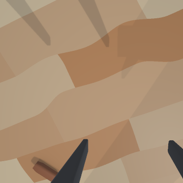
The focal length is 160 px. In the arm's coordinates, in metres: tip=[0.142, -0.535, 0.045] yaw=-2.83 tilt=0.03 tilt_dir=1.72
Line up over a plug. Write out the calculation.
Plug: at (45, 170)
Where the gripper would land: (122, 107)
Error right in the picture: about -0.088 m
Error up in the picture: about -0.076 m
Picture right, in the arm's axes = (cos(yaw), sin(yaw)) = (cos(-2.83), sin(-2.83)) = (-0.952, -0.307)
Picture up, in the arm's axes = (-sin(yaw), cos(yaw)) = (0.307, -0.952)
Move = error right * picture right + error up * picture up = -0.088 * (-0.952, -0.307) + (-0.076) * (0.307, -0.952) = (0.060, 0.099) m
Target = tip + move = (0.142, -0.535) + (0.060, 0.099) = (0.202, -0.436) m
Distance to move = sqrt(0.060^2 + 0.099^2) = 0.116 m
Already lined up (within 0.02 m)? 0.116 >= 0.02, so no
